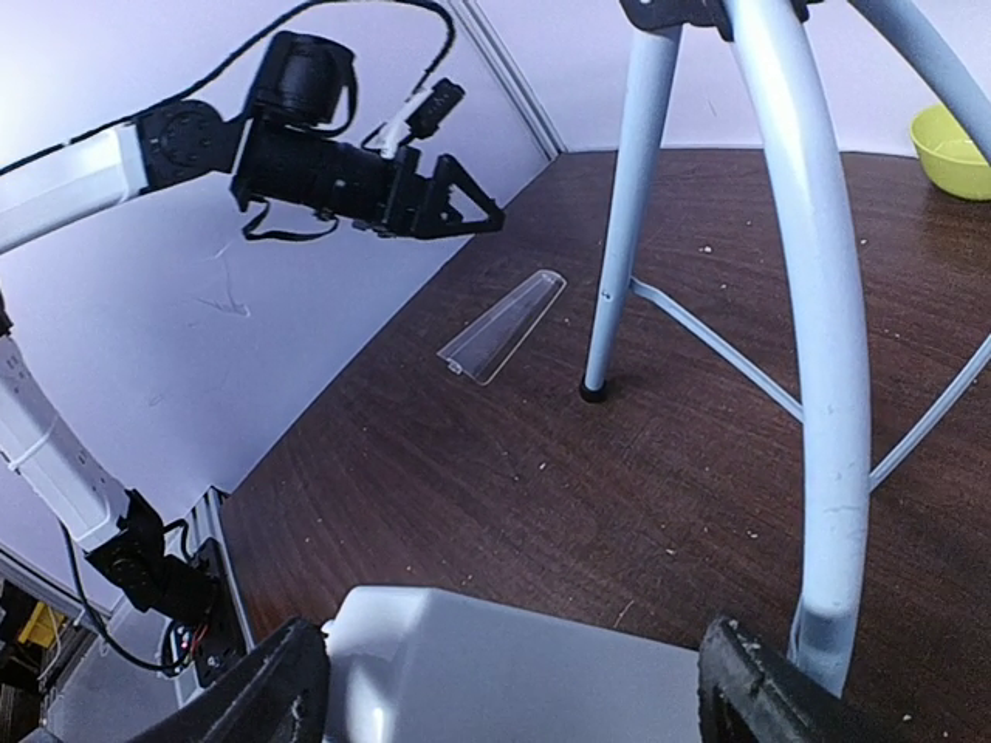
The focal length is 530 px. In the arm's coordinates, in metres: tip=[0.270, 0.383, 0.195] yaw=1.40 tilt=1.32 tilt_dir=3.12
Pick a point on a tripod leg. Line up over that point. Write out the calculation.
Tripod leg: at (655, 50)
Spot straight below the gripper: (597, 691)
Gap right in the picture ≈ 0.078 m
Gap up in the picture ≈ 0.105 m
Picture right, in the arm's axes = (cos(yaw), sin(yaw)) = (cos(1.40), sin(1.40)) = (0.170, 0.985)
Picture up, in the arm's axes = (-sin(yaw), cos(yaw)) = (-0.985, 0.170)
Move = gap right × picture right + gap up × picture up = 0.078 × (0.170, 0.985) + 0.105 × (-0.985, 0.170) = (-0.090, 0.095) m
Goal = tip + move = (0.270, 0.383) + (-0.090, 0.095) = (0.180, 0.478) m
Length of the move = √((-0.090)² + 0.095²) = 0.131 m
Already lined up (within 0.02 m)? 0.131 ≥ 0.02, so no
